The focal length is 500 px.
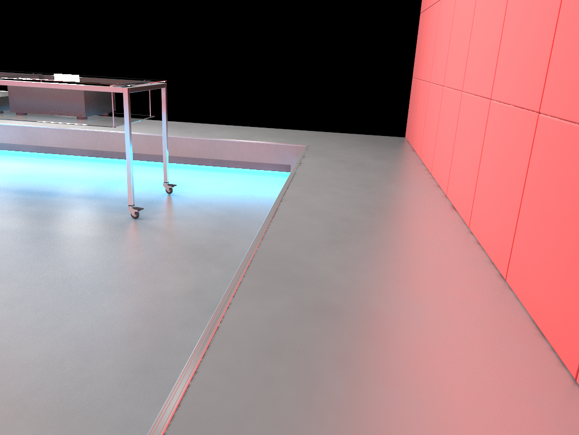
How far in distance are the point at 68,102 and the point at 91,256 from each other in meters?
0.99

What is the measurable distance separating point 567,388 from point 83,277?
1665mm

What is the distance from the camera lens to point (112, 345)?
152 cm

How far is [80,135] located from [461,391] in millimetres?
3596

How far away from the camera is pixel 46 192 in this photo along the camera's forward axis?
306 centimetres

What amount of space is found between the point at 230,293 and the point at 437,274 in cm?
65

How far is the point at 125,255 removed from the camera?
219 cm

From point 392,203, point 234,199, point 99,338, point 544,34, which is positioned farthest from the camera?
point 234,199

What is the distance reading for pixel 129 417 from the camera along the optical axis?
1.23 metres

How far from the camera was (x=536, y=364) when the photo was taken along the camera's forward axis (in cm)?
110

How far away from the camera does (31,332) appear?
1566mm

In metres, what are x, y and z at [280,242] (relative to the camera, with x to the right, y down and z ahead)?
(-0.03, 0.09, 1.73)

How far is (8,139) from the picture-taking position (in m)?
3.93

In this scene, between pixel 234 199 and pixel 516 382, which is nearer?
pixel 516 382

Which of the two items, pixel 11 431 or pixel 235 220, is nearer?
pixel 11 431

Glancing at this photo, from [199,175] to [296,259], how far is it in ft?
7.31

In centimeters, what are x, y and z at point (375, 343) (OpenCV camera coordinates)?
(20, 29, 114)

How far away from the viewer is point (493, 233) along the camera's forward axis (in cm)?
167

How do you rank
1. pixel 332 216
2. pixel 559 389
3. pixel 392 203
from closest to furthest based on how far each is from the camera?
pixel 559 389 < pixel 332 216 < pixel 392 203

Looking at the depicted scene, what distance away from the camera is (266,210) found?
294cm

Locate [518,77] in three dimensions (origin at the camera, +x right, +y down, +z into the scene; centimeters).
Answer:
(71, -43, 155)

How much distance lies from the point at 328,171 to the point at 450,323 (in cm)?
172

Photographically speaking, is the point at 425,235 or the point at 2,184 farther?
the point at 2,184
